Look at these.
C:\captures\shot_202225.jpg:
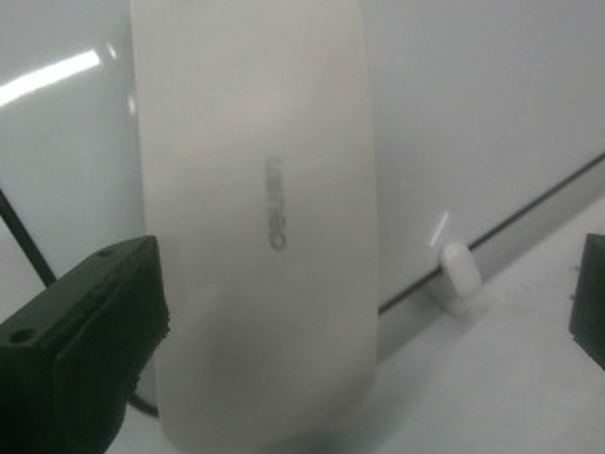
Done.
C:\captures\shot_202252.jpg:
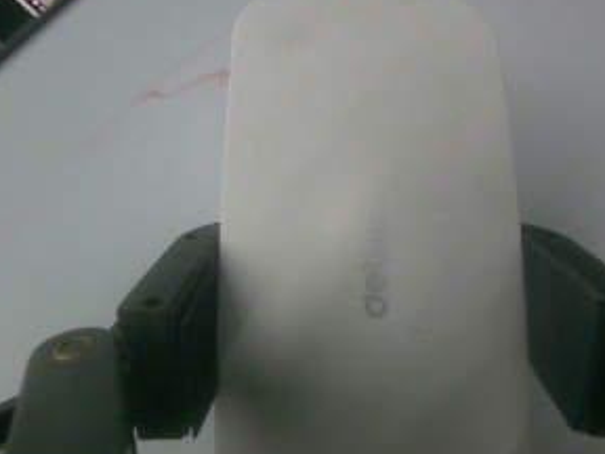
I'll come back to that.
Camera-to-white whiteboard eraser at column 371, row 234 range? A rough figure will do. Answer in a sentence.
Its depth is about 0.09 meters.
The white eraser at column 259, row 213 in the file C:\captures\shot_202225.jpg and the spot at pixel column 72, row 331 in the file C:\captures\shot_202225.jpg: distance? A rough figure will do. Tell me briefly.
roughly 0.05 meters
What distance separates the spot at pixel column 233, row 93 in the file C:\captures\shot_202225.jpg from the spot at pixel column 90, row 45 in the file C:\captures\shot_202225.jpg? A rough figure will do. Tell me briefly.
Around 0.04 meters.
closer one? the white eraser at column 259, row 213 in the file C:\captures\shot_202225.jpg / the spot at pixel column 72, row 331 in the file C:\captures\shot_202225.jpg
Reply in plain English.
The spot at pixel column 72, row 331 in the file C:\captures\shot_202225.jpg, I think.
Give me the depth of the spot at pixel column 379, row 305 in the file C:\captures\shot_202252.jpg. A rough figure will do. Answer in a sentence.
The camera is 0.09 meters from the spot at pixel column 379, row 305 in the file C:\captures\shot_202252.jpg.
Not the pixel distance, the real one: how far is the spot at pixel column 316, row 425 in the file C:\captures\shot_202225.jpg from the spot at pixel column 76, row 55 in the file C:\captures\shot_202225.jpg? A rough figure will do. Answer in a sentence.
I'd say 0.12 meters.
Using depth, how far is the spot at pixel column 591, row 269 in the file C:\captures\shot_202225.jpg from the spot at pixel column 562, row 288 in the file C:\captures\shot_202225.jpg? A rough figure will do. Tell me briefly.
Best guess: 0.12 meters.
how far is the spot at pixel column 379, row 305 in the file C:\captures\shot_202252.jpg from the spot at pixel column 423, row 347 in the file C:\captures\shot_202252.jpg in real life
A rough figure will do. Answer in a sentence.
I'd say 0.01 meters.
